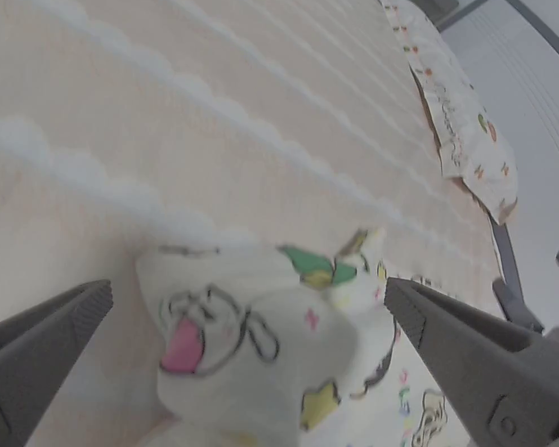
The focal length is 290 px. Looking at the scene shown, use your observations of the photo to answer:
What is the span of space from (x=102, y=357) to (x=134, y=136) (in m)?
0.10

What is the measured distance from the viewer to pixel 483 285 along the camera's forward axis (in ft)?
1.53

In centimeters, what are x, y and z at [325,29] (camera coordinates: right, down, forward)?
(6.8, -25.3, 33.1)

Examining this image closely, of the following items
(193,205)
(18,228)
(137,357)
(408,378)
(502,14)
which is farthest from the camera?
(502,14)

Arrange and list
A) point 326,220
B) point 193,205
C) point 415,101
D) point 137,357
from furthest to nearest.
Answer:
point 415,101
point 326,220
point 193,205
point 137,357

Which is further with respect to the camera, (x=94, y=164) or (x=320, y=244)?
(x=320, y=244)

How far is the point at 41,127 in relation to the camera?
9.3 cm

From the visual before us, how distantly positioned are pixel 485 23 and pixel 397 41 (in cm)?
63.8

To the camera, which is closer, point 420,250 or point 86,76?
point 86,76

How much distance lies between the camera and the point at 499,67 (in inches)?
30.96

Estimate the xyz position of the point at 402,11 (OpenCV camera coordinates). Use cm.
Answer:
(38.3, -58.7, 67.2)

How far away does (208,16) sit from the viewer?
18.0cm

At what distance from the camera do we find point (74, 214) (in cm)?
10.0

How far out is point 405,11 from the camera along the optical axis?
0.67 metres

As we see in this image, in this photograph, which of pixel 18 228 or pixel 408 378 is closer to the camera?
pixel 18 228

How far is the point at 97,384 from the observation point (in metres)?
0.09

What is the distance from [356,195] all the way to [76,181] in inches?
8.12

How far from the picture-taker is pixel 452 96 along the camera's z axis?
1.685 feet

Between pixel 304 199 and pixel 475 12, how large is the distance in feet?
4.43

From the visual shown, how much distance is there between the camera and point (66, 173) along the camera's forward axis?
99mm

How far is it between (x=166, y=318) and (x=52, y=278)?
44 millimetres

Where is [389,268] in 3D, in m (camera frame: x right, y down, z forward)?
(0.097, 0.042, 0.260)

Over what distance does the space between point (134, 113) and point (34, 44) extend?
6.3cm
